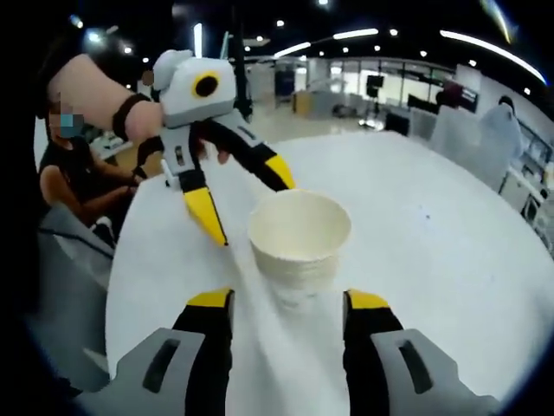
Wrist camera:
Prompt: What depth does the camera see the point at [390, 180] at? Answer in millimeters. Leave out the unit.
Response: 398

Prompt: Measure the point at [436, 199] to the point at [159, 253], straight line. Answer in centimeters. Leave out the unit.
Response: 57.8

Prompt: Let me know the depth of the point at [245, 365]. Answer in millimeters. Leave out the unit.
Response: 128

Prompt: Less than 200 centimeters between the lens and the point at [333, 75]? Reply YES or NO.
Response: NO.

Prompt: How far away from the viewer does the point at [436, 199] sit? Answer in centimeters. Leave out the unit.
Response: 33.3

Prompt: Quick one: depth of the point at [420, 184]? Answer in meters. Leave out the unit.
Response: 0.388

